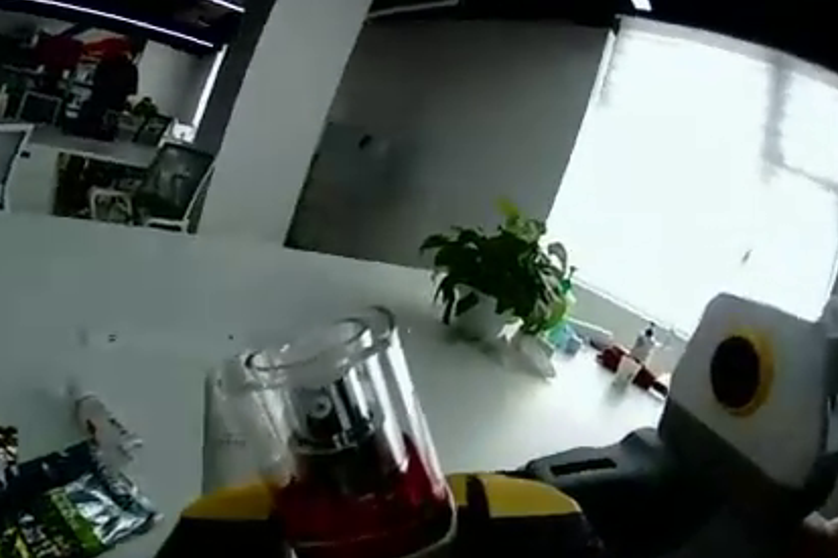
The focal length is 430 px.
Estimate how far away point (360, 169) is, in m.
3.505
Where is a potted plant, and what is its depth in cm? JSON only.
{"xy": [504, 268], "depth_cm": 98.0}
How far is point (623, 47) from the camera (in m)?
2.156
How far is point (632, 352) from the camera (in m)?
1.302
